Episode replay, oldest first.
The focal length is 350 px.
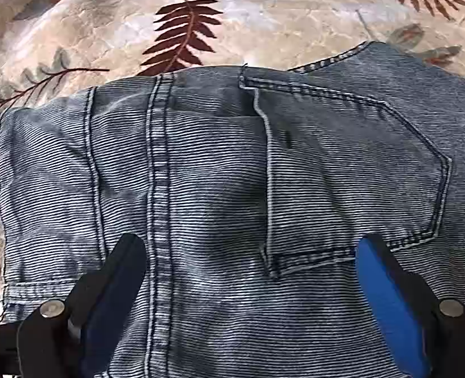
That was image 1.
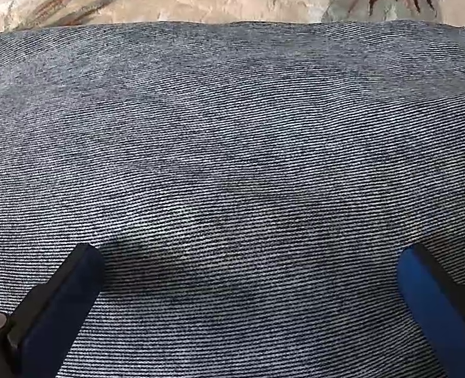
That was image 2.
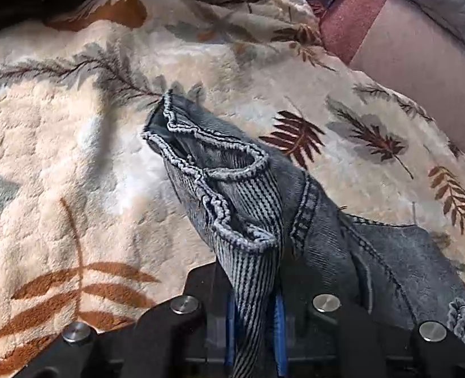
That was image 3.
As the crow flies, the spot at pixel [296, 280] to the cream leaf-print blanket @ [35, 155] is 20cm.
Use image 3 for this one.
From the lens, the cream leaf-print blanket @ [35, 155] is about 21cm away.
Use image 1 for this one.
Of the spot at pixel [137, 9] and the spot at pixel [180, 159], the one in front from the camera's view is the spot at pixel [180, 159].
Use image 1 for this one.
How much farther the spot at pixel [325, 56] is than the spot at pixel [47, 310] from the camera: 19cm.
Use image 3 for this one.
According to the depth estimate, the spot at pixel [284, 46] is 49cm from the camera.
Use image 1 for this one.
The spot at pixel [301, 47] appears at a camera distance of 27cm.
